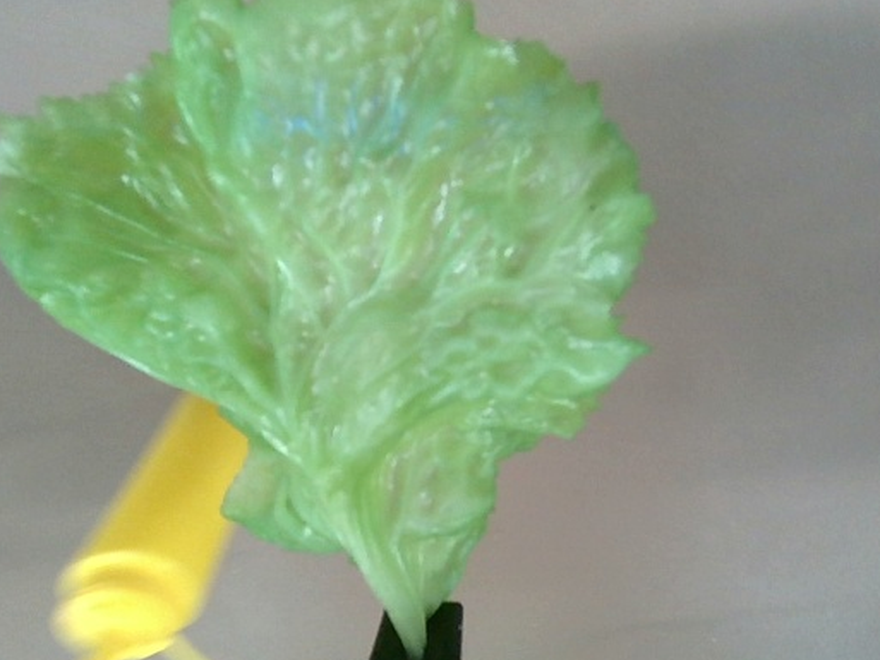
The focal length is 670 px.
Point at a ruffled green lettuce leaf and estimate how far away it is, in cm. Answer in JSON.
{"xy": [338, 295], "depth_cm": 11.3}
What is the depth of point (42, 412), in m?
0.369
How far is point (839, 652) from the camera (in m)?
0.506
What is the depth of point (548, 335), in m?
0.120
